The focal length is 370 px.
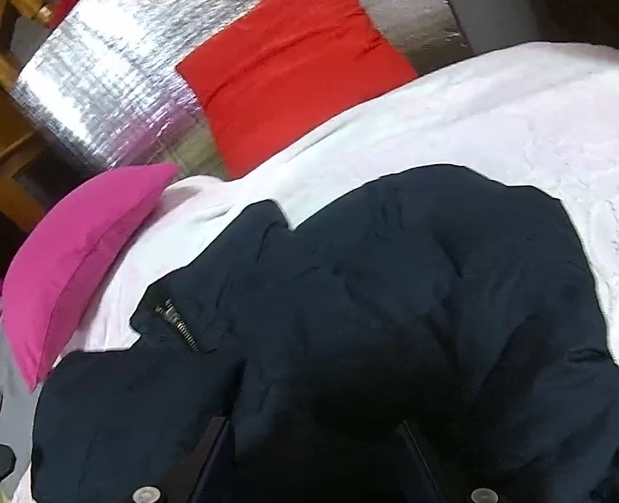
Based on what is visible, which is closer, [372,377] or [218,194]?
[372,377]

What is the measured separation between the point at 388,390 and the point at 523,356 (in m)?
0.062

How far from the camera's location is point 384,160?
1.181 feet

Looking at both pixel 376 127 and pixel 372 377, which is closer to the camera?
pixel 372 377

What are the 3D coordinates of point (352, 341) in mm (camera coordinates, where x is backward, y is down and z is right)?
(-180, 45, 22)

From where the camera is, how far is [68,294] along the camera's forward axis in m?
0.457

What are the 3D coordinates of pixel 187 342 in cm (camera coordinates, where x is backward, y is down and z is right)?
(-27.8, 7.1, -9.9)

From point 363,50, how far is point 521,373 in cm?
61.8

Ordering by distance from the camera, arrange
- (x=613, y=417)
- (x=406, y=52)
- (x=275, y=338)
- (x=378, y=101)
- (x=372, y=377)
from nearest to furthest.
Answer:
(x=613, y=417) → (x=372, y=377) → (x=275, y=338) → (x=378, y=101) → (x=406, y=52)

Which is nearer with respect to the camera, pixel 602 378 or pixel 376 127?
pixel 602 378

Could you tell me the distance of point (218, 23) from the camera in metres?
0.694

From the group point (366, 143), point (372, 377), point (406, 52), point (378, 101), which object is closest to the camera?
point (372, 377)

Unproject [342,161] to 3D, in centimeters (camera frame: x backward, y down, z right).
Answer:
(-41.3, -10.3, 3.7)

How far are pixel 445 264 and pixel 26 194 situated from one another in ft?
3.223

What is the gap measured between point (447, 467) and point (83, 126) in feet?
3.396

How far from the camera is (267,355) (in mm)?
210

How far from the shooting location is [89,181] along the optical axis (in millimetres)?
563

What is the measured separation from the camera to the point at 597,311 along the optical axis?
4.14 inches

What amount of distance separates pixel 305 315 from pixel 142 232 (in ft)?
1.360

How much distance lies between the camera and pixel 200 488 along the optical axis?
0.070 meters

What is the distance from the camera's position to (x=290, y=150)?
0.532m

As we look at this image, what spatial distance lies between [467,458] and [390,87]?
58.4 cm

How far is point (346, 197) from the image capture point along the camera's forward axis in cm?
26.9
